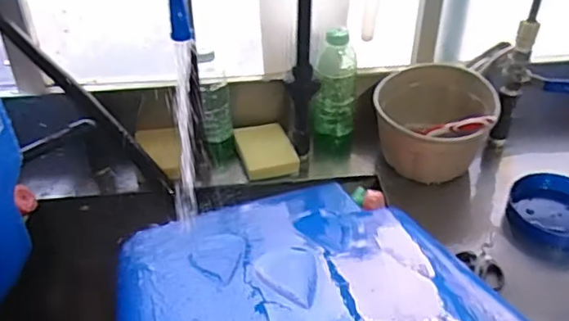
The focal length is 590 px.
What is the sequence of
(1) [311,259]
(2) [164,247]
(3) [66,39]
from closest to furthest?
1. (1) [311,259]
2. (2) [164,247]
3. (3) [66,39]

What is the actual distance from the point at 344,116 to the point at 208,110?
20.1 centimetres

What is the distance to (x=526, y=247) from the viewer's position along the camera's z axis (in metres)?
0.780

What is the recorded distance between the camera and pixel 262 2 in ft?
2.911

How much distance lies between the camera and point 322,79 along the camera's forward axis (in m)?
0.834

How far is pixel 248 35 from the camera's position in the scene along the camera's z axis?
3.382 ft

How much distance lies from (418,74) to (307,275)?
1.543 ft

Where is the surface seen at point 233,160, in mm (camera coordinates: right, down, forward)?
(-79, 1, 914)

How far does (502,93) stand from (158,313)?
604mm

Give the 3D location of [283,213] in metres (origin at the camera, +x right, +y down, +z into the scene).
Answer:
(-0.001, 0.057, 0.633)

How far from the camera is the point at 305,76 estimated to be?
0.807 m

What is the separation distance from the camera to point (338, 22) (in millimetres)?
898

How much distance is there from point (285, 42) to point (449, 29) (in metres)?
0.284

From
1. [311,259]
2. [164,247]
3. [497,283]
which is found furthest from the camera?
[497,283]

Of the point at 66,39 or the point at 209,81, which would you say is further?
the point at 66,39

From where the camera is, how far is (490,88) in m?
0.842

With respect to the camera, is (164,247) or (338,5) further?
(338,5)

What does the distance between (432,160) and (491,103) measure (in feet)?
0.417

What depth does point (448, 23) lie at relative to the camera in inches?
38.57

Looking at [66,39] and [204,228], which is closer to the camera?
[204,228]

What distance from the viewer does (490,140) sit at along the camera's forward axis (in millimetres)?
919

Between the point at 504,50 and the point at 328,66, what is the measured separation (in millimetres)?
293

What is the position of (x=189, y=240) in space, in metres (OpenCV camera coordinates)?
(-0.100, 0.083, 0.616)
